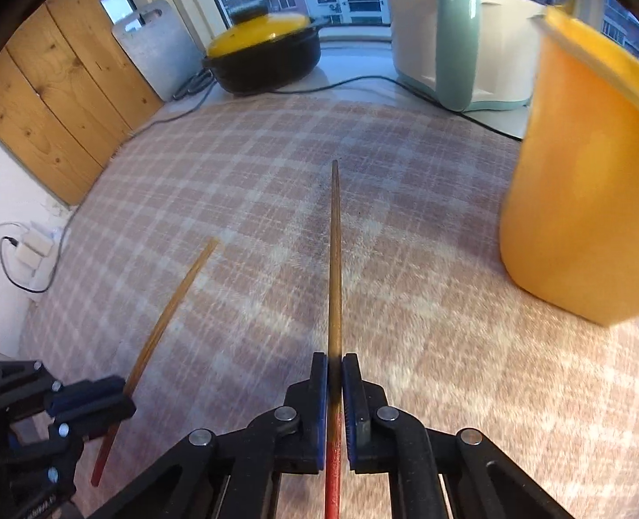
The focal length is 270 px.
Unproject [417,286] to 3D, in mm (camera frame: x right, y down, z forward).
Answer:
(55, 14, 146)

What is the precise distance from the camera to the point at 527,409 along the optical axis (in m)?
0.098

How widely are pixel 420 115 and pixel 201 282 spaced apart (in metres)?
0.236

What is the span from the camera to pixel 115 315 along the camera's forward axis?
190 mm

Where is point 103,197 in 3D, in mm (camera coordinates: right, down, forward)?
(-313, -101, 300)

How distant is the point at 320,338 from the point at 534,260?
0.123 m

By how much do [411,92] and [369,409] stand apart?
0.296m

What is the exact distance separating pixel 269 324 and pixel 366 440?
10.2 centimetres

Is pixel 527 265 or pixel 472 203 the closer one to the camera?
pixel 527 265

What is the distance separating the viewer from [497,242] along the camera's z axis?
0.147 m

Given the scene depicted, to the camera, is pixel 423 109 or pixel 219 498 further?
pixel 423 109

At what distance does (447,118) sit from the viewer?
0.213 metres

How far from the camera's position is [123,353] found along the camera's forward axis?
170 mm

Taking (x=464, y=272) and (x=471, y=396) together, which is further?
(x=464, y=272)

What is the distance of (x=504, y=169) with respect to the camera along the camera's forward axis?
0.567 feet

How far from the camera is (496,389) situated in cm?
10.9

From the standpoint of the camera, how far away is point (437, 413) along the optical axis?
0.112 metres

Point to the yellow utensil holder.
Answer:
(594, 194)
